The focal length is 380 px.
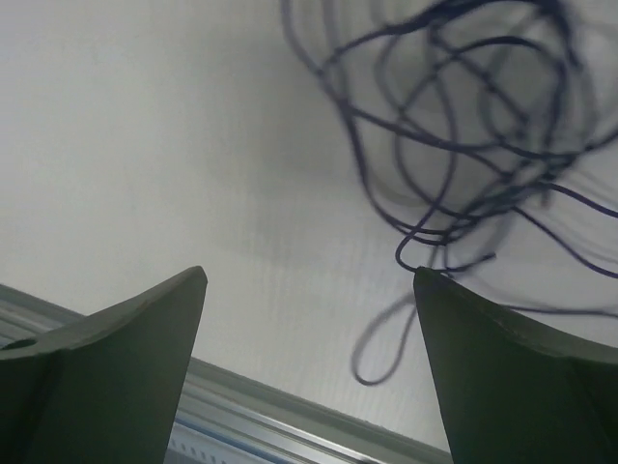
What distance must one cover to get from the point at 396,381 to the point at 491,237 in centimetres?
10.7

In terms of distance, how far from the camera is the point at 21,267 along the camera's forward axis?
0.927 feet

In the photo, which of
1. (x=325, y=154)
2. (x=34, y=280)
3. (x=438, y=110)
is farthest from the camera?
(x=34, y=280)

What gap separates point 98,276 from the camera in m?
0.26

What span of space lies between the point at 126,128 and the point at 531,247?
0.613 ft

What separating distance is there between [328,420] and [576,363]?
0.23 metres

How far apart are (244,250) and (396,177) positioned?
3.51 inches

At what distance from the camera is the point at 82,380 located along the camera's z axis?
72mm

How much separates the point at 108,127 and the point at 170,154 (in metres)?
0.04

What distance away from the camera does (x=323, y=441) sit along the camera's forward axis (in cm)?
27.7

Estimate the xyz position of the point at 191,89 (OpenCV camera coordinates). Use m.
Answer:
(-0.050, -0.062, 0.158)

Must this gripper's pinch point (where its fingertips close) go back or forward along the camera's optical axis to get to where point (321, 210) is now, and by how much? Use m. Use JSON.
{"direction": "forward", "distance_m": 0.020}

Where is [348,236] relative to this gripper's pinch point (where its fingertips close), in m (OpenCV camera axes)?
(0.019, -0.018, 0.022)

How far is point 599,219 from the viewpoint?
0.437ft

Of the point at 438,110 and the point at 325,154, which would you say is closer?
the point at 438,110

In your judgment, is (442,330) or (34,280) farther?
(34,280)

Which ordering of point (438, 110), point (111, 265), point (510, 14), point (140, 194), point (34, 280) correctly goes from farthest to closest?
point (34, 280) → point (111, 265) → point (140, 194) → point (438, 110) → point (510, 14)

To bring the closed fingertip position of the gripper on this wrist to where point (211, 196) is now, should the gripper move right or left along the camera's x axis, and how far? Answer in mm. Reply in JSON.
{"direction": "left", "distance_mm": 47}

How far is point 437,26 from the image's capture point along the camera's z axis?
11.8 cm

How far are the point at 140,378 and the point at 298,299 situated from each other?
114 millimetres

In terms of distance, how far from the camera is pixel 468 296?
0.361 ft

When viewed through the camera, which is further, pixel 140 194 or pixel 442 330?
pixel 140 194

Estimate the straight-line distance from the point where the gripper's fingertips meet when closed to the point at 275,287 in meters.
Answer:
0.06

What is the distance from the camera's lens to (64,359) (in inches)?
2.63

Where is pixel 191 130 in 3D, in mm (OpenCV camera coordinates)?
(-53, -47, 168)

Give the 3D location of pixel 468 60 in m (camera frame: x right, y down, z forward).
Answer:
(0.051, -0.057, 0.120)

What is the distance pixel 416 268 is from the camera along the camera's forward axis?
0.17 m
